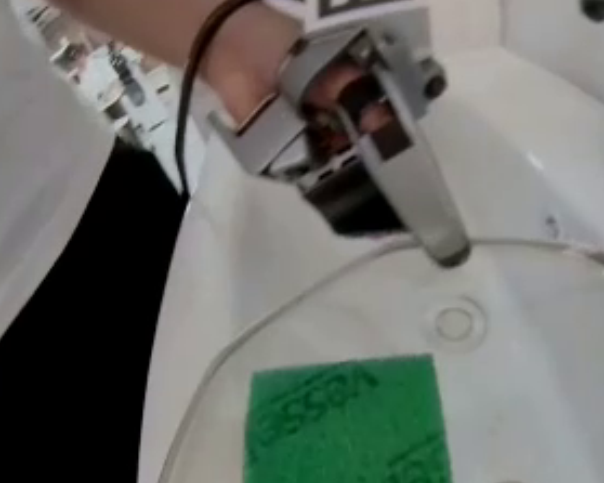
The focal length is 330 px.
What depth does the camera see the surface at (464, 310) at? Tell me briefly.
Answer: Its depth is about 0.281 meters.
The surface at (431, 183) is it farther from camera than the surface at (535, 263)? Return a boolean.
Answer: False
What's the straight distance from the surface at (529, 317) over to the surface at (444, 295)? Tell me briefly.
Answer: Approximately 0.084 meters.
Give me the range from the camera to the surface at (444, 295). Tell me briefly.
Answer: Estimated at 0.300 meters.
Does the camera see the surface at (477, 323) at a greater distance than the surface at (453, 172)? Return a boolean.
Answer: False
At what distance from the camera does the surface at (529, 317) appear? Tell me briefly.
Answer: Roughly 0.242 meters.
